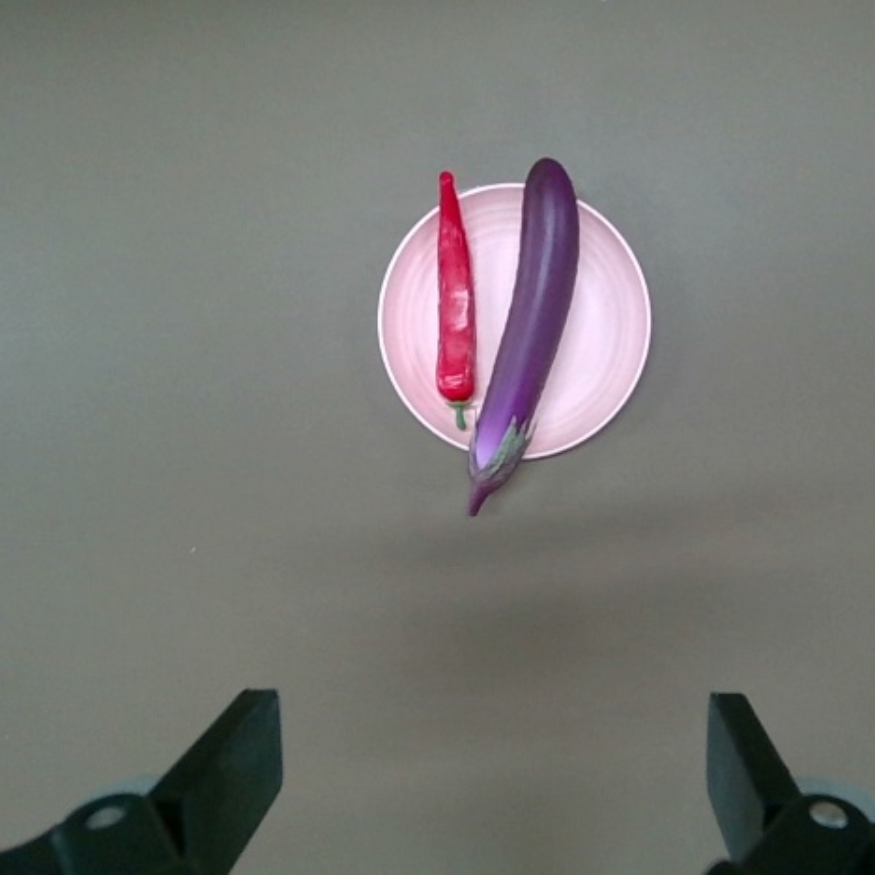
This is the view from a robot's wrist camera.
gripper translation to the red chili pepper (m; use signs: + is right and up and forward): -0.052, 0.124, 0.365
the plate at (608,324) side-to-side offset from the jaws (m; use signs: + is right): 0.058
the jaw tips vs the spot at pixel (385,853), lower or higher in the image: higher
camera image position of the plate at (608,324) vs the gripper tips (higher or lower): higher
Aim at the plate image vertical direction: up
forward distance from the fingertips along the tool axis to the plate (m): 0.380
